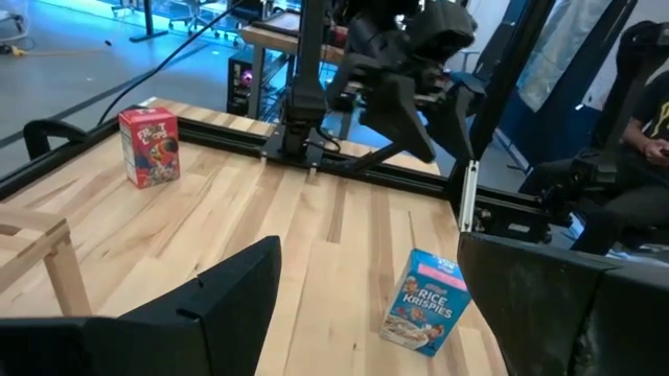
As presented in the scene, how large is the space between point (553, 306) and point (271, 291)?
6.9 cm

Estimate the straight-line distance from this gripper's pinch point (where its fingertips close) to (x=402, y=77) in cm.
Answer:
25.6

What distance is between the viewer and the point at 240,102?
9.524 feet

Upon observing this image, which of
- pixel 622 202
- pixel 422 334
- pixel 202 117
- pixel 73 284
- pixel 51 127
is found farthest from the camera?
pixel 622 202

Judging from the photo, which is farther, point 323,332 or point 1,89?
point 1,89

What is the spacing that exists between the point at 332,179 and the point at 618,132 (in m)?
0.60

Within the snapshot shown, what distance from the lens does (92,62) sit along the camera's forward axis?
11.071 ft

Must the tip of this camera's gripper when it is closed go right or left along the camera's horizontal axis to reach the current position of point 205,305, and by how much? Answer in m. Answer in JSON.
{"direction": "left", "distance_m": 0.035}

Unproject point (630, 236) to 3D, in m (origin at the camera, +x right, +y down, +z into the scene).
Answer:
(1.524, 0.235, 1.741)

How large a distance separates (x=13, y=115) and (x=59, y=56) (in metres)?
1.42

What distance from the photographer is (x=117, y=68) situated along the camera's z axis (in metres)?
3.39

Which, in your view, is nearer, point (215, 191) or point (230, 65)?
point (215, 191)

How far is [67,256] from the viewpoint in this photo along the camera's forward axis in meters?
0.28

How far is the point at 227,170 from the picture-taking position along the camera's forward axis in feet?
2.25

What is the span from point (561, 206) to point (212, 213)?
2.519ft

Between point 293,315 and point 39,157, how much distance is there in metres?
0.51

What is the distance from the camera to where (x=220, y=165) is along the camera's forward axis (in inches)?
27.33

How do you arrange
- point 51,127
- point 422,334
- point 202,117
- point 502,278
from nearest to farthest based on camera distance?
point 502,278, point 422,334, point 51,127, point 202,117

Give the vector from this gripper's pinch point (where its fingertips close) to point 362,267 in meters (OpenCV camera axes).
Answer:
(0.029, 0.104, 0.436)

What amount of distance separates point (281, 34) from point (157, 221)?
180.1cm

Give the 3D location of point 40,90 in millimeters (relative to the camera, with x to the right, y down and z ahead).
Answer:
(-2372, -807, 2668)

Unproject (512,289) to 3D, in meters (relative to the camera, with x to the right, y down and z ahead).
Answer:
(0.041, 0.023, 0.078)

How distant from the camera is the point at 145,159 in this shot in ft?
1.82

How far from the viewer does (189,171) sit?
653 mm

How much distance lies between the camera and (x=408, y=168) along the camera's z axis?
0.82m

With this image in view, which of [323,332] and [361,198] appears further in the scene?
[361,198]

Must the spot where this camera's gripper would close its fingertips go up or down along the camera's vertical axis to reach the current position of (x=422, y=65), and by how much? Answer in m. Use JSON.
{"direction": "up", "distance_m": 0.148}
